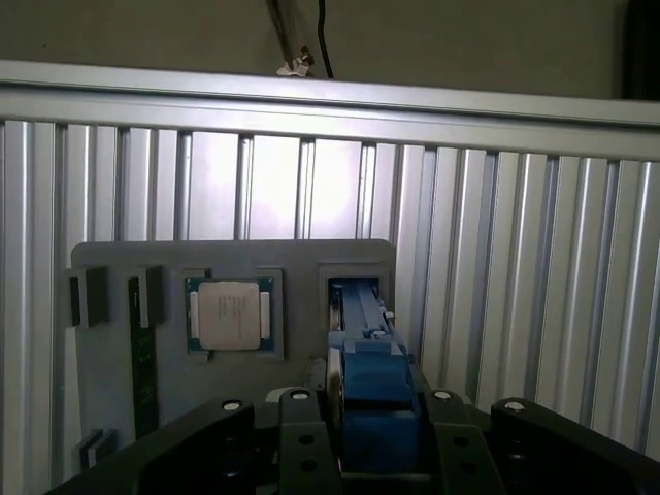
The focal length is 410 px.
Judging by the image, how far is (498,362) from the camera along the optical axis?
271mm

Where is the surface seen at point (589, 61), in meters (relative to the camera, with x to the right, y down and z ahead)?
(0.673, -0.497, 1.048)

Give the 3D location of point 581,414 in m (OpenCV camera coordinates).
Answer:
(0.171, 0.110, 0.275)

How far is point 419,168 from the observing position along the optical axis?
0.26 m

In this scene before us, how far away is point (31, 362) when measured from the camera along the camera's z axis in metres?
0.27

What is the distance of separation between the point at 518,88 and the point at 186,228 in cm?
105.5

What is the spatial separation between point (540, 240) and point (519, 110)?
0.278 ft

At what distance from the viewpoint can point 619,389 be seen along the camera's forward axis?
0.895ft

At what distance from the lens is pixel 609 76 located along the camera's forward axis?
105.0 centimetres

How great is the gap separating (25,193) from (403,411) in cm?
27.6

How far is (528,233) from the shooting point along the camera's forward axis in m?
0.27

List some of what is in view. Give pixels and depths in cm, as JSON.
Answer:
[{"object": "small square chip", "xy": [228, 315], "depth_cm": 24.7}, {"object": "blue bracket", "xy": [375, 378], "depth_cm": 12.1}, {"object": "memory stick", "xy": [142, 350], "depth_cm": 24.8}]

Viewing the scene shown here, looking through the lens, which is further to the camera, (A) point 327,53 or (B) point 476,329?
(A) point 327,53

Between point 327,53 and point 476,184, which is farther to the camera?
point 327,53

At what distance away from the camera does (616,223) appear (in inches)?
10.43

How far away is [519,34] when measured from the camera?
1040mm

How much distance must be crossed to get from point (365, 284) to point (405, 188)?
7.4 centimetres
